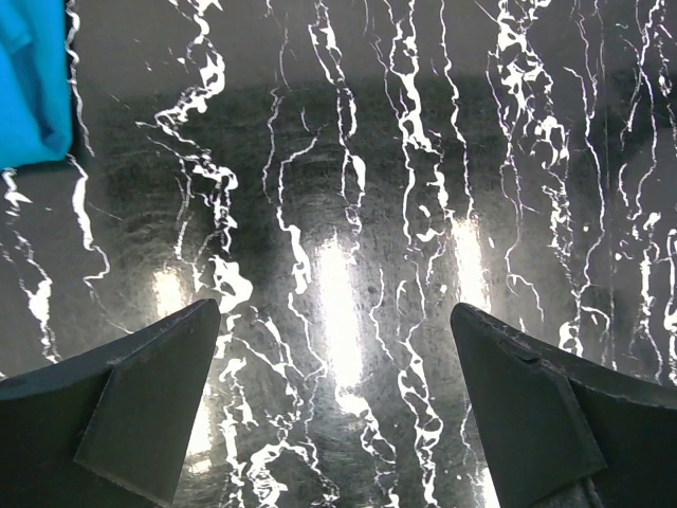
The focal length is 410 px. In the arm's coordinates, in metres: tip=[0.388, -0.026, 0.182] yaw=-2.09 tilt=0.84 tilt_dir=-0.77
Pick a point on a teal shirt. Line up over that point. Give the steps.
Teal shirt: at (36, 127)
Spot straight below the gripper: (277, 270)
Gap right in the picture ≈ -0.142 m
Gap up in the picture ≈ 0.087 m
Picture right, in the arm's axes = (cos(yaw), sin(yaw)) = (cos(-2.09), sin(-2.09)) = (-0.496, -0.868)
Picture up, in the arm's axes = (-sin(yaw), cos(yaw)) = (0.868, -0.496)
Move = gap right × picture right + gap up × picture up = -0.142 × (-0.496, -0.868) + 0.087 × (0.868, -0.496) = (0.146, 0.080) m
Goal = tip + move = (0.388, -0.026) + (0.146, 0.080) = (0.534, 0.054) m
Length of the move = √(0.146² + 0.080²) = 0.166 m
Lined up before the move (within 0.02 m)? 0.166 ≥ 0.02, so no
